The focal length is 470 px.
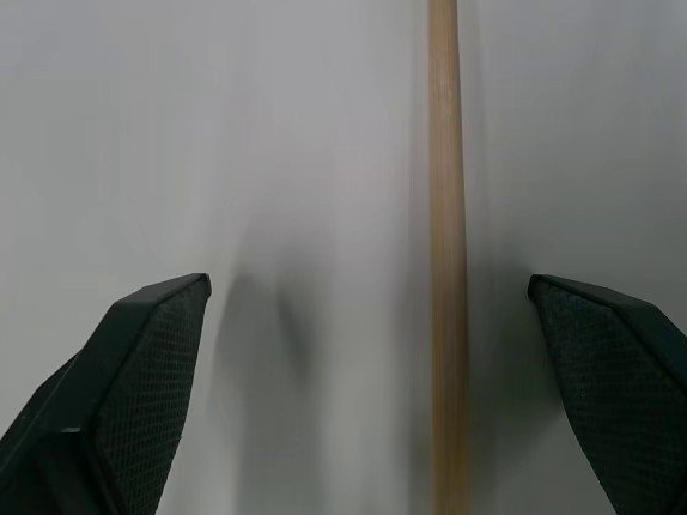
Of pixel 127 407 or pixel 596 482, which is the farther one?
pixel 596 482

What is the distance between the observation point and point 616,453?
73mm

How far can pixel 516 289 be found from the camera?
0.10 meters

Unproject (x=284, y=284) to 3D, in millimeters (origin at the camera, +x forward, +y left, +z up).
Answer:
(109, 14, -6)

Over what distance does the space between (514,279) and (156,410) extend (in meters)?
0.07

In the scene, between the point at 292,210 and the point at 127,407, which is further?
the point at 292,210

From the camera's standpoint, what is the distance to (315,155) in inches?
4.62

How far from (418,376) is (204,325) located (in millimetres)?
50

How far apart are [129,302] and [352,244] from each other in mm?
51

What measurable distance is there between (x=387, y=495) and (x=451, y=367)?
3.0 centimetres

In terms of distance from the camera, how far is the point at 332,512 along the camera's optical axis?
0.321 ft

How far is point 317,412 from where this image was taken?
0.10 meters

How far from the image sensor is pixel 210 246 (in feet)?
0.38

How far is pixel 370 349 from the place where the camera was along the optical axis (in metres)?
0.10

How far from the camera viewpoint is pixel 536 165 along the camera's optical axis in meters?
0.11

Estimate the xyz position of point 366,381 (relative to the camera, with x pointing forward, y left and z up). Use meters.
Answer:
(0.101, -0.005, -0.026)

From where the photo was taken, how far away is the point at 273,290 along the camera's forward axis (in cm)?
10.9

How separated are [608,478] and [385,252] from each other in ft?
0.19

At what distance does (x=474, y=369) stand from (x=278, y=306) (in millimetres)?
45

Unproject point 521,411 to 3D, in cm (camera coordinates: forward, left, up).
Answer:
(9.4, -3.5, -3.0)

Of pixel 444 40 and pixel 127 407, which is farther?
pixel 444 40
